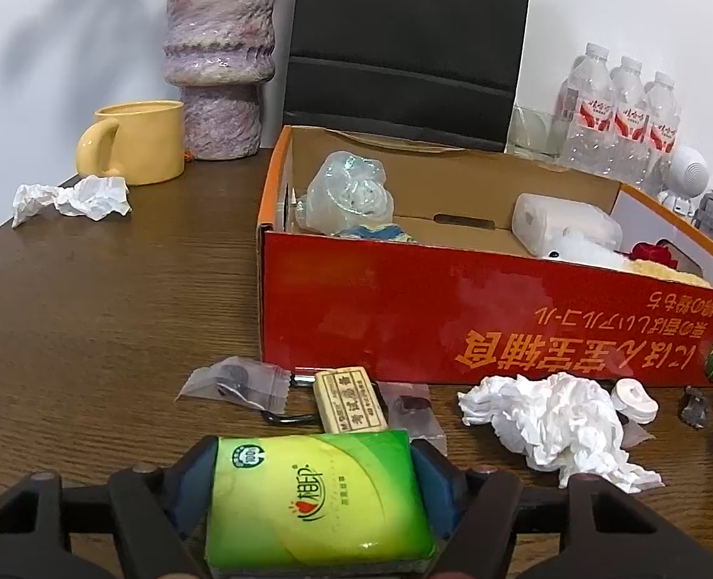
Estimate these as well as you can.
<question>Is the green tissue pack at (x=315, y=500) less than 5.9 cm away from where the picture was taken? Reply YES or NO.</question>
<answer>NO</answer>
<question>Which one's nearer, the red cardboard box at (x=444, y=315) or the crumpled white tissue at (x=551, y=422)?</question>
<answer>the crumpled white tissue</answer>
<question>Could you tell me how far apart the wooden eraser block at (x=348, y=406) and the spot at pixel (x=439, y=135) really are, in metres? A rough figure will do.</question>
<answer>0.41 m</answer>
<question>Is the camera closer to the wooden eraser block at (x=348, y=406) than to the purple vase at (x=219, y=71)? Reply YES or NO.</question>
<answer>YES</answer>
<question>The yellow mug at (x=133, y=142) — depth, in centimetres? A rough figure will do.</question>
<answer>40 cm</answer>
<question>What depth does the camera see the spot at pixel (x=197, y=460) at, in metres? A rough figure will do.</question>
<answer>0.12 m</answer>
